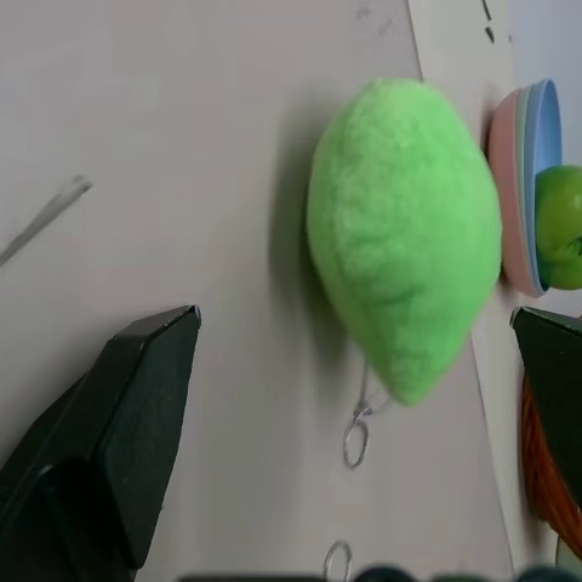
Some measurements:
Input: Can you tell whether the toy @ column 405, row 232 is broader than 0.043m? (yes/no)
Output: yes
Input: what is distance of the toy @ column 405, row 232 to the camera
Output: 0.121m
